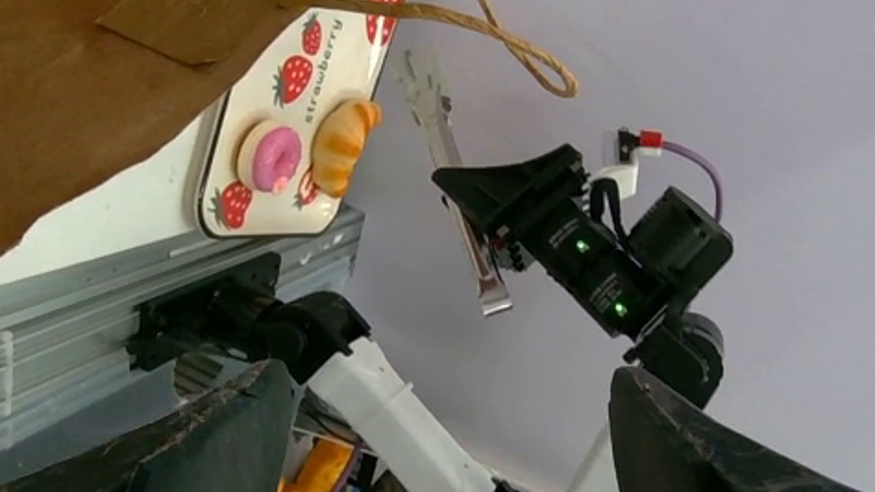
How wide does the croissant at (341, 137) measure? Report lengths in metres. 0.052
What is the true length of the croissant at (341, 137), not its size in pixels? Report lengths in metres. 0.105
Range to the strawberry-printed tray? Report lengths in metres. 0.740
